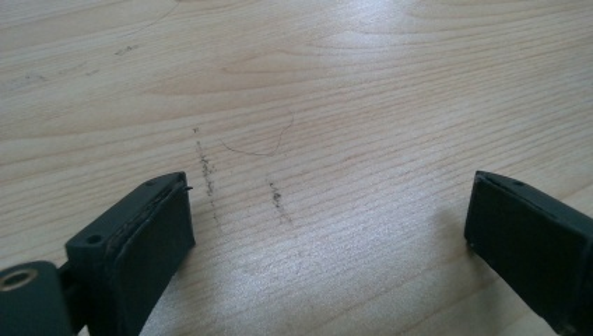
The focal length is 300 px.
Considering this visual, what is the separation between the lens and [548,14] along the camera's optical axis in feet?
0.481

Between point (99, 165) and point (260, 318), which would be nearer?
point (260, 318)

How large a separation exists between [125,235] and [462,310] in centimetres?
9.1

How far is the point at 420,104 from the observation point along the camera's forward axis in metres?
0.121

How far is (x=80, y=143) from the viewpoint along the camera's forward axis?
0.371 ft

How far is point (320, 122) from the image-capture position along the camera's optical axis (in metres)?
0.117

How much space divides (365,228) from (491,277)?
0.130 ft

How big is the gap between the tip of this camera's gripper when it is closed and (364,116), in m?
0.032

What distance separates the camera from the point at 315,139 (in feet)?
0.373

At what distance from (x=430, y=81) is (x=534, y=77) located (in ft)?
0.150

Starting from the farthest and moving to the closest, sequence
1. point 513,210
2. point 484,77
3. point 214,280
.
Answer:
point 484,77 > point 214,280 > point 513,210

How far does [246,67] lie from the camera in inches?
5.13

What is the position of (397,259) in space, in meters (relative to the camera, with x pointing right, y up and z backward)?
(0.032, -0.029, -0.093)

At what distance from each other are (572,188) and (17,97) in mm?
215

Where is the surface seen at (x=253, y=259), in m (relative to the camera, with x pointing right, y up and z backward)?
(-0.013, -0.029, -0.094)

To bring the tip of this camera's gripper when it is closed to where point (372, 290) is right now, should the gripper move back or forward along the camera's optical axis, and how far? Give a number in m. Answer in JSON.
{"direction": "back", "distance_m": 0.023}

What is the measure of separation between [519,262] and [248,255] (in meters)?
0.071

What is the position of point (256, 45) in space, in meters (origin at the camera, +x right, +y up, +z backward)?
(-0.017, 0.055, -0.137)

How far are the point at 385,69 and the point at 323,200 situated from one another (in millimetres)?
67

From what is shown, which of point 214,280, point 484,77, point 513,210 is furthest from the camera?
point 484,77

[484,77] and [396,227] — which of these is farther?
[484,77]

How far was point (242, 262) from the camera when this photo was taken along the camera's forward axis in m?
0.093

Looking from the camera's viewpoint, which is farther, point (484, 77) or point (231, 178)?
point (484, 77)

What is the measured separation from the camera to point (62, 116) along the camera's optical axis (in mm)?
119

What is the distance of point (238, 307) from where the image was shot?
0.087 meters

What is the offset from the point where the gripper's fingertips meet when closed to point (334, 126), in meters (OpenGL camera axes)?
(0.005, 0.022, -0.004)

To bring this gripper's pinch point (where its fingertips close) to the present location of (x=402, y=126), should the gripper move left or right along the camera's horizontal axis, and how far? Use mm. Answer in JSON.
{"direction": "right", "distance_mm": 30}
